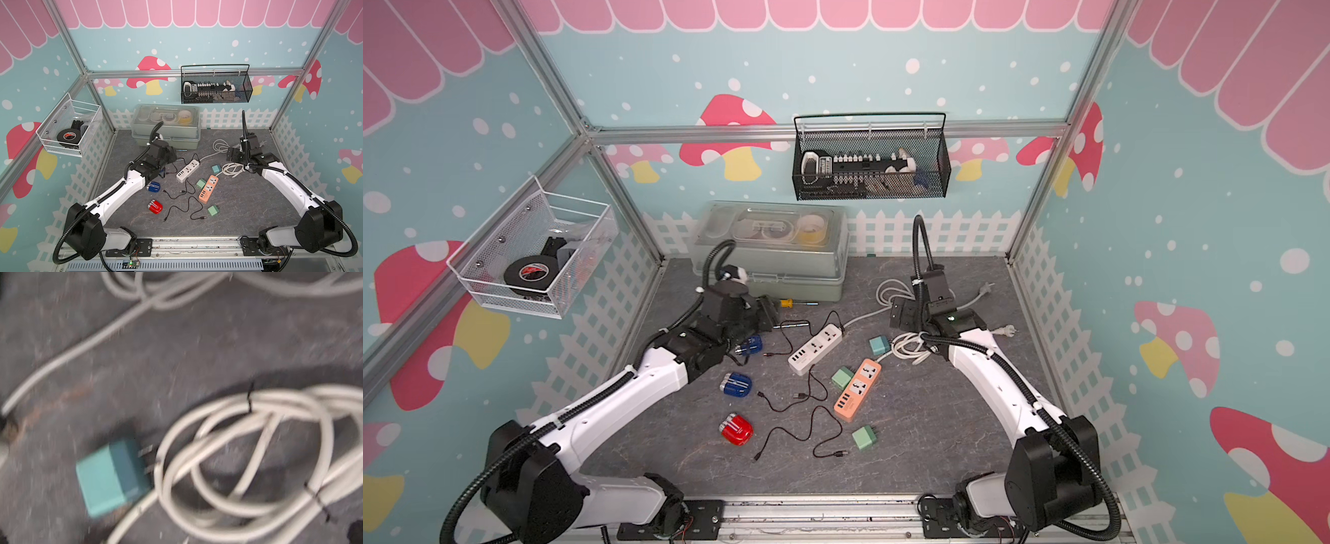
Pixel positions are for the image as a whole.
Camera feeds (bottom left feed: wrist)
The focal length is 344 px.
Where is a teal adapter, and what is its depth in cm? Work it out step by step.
Location: (113, 478)
Edge pixels: (80, 488), (145, 464)
Size in the image = sqrt((145 - 80)**2 + (488 - 464)**2) = 69 px
True size ~ 5.2 cm
Depth = focal length * true size / size in the image = 344 * 5.2 / 69 = 25.9 cm
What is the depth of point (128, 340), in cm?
31.0
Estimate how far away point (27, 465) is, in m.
0.30
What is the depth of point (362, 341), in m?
0.27
